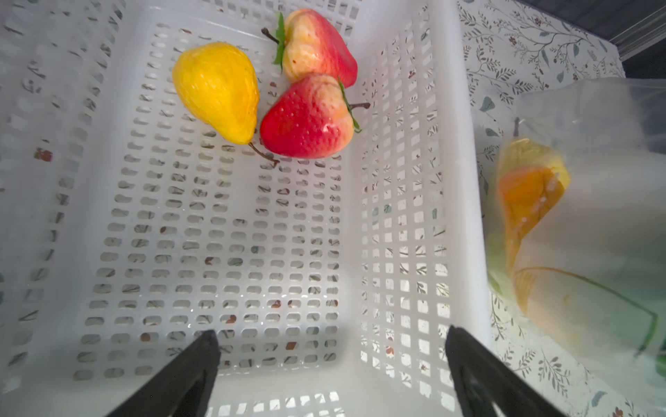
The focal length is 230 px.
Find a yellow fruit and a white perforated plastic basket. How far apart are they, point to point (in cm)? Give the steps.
Yellow fruit: at (216, 84), depth ≈ 15.1 cm
White perforated plastic basket: at (160, 239), depth ≈ 16.9 cm
Gap across the image ≈ 10.8 cm
Depth gap = 16.9 - 15.1 = 1.8 cm
Total distance = sqrt(gap across the image^2 + depth gap^2) = sqrt(10.8^2 + 1.8^2) = 10.9 cm
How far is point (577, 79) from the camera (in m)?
0.398
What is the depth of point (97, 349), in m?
0.147
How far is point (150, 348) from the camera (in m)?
0.156
